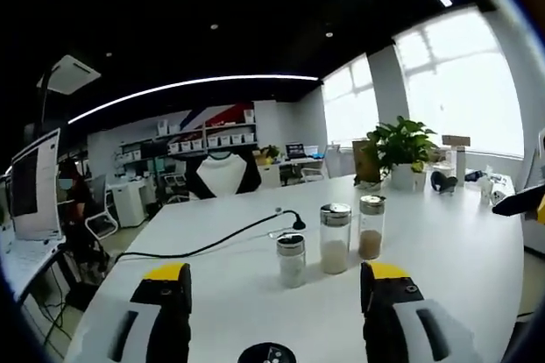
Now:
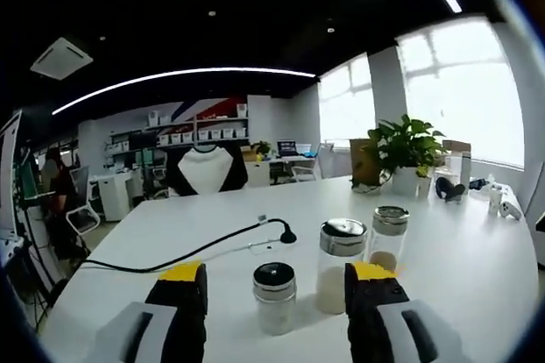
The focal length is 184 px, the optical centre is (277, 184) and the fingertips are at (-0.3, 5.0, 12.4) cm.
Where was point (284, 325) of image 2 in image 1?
[299, 277]
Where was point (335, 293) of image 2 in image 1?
[333, 256]
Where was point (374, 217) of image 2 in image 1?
[360, 203]
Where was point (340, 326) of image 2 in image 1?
[341, 286]
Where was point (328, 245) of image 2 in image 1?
[325, 219]
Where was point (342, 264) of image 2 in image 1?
[339, 239]
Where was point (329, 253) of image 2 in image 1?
[326, 224]
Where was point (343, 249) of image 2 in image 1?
[335, 220]
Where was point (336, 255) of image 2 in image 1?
[331, 225]
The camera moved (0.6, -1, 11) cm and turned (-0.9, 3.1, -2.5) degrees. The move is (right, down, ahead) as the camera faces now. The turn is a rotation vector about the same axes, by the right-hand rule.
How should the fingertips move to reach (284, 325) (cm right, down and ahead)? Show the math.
In image 1: (299, 277)
Lens distortion: too large to triangulate
Estimated depth ≈ 16.7 cm
Right of the camera ≈ 0.8 cm
Down from the camera ≈ 16.4 cm
From the fingertips = (right, down, depth) - fingertips = (0.8, 16.4, 16.7) - (-0.3, 5.0, 12.4) = (1.1, 11.4, 4.3) cm
Between the fingers? no
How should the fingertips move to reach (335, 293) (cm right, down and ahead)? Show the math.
In image 1: (333, 256)
Lens distortion: too large to triangulate
Estimated depth ≈ 18.7 cm
Right of the camera ≈ 7.0 cm
Down from the camera ≈ 13.2 cm
From the fingertips = (right, down, depth) - fingertips = (7.0, 13.2, 18.7) - (-0.3, 5.0, 12.4) = (7.3, 8.2, 6.3) cm
Between the fingers? no
